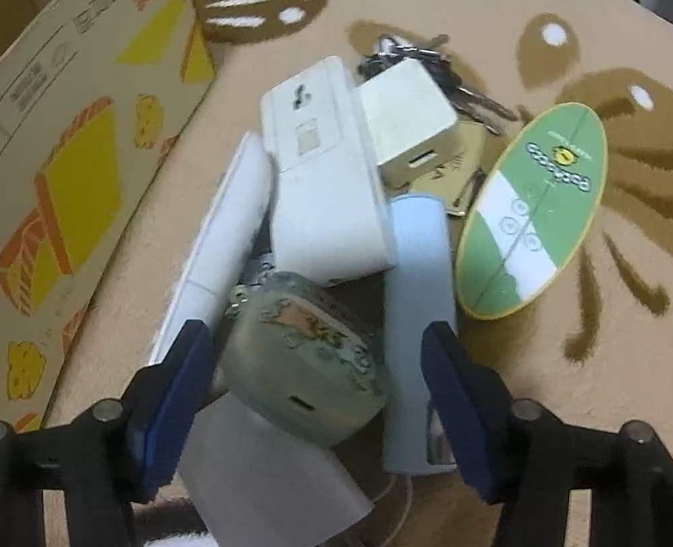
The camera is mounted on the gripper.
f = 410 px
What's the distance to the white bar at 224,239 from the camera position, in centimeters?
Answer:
14.7 centimeters from the camera.
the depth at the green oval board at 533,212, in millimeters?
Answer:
Looks like 175 millimeters.
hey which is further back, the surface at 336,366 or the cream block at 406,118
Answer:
The cream block at 406,118 is more distant.
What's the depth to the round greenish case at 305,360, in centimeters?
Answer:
11.9 centimeters, roughly.
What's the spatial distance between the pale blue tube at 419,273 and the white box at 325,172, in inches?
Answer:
Around 2.2 inches.
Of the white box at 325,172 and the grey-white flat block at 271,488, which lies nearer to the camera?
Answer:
Going with the grey-white flat block.
